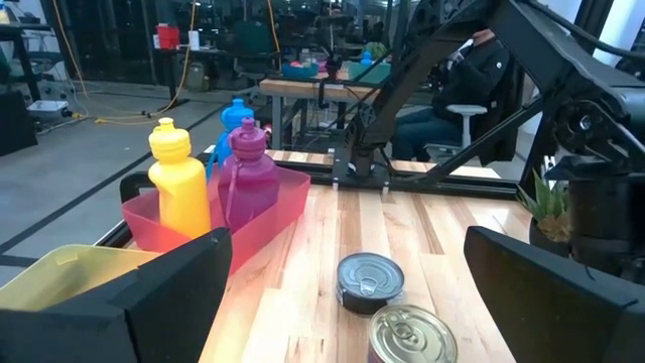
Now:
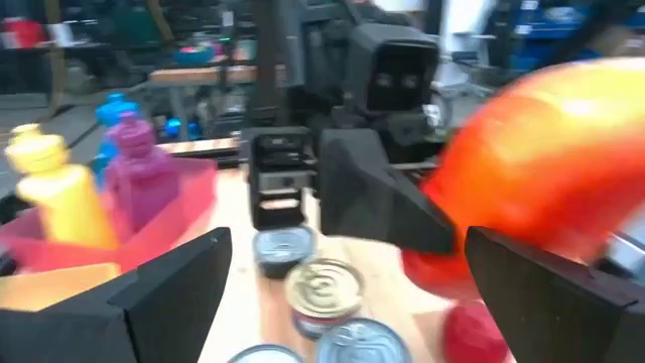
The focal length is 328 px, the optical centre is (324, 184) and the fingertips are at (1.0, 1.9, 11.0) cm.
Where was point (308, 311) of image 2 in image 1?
[391, 361]
